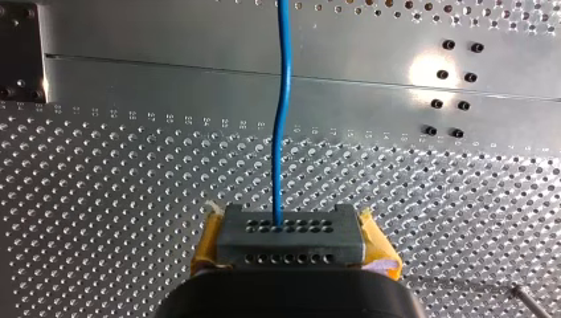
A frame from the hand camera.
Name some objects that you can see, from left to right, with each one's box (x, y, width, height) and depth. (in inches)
black metal plate: [0, 3, 45, 99]; 16.3 in
black screw: [0, 87, 15, 12]; 16.5 in
black screw: [471, 42, 13, 11]; 16.1 in

